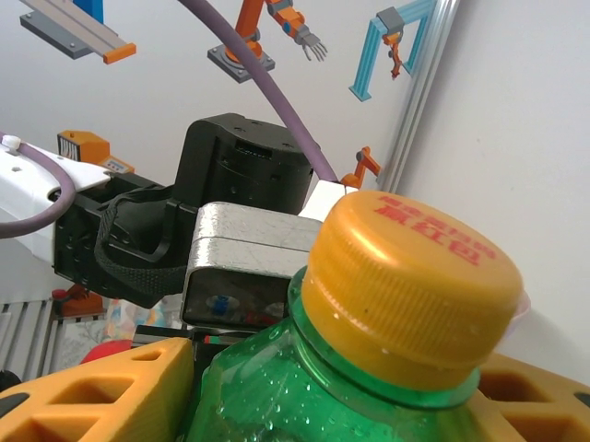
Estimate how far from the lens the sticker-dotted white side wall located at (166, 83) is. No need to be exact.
Approx. 0.62 metres.
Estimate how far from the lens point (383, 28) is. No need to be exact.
Approx. 0.72 metres.
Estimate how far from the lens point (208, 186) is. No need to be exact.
Approx. 0.20 metres.
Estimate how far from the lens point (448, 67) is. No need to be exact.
Approx. 0.81 metres.
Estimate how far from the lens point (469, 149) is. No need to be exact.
Approx. 0.77 metres.
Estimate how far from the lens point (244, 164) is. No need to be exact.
Approx. 0.18 metres.
